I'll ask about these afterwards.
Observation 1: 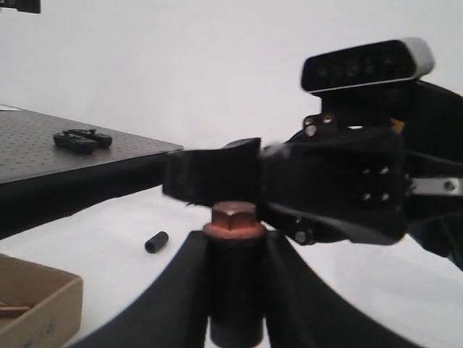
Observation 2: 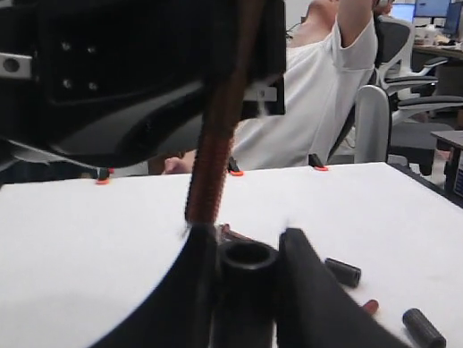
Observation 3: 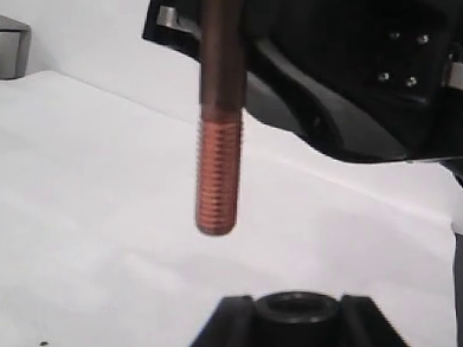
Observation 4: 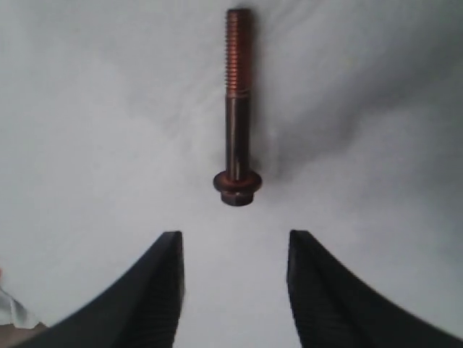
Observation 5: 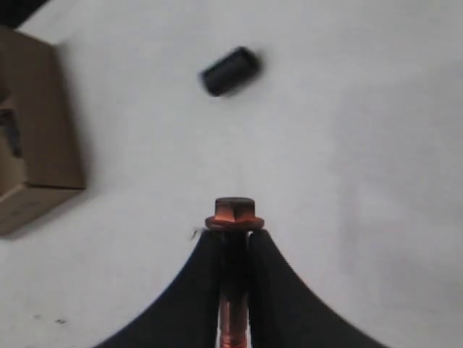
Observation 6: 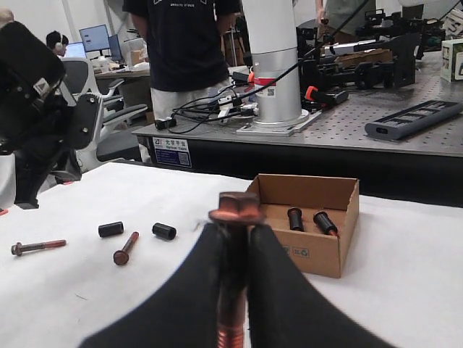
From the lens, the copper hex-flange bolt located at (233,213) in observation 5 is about 4.3 inches away.
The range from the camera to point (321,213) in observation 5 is 6.8 inches.
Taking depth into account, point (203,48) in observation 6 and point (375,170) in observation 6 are 35.8 inches apart.
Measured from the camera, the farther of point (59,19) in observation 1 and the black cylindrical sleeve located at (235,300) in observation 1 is point (59,19) in observation 1.
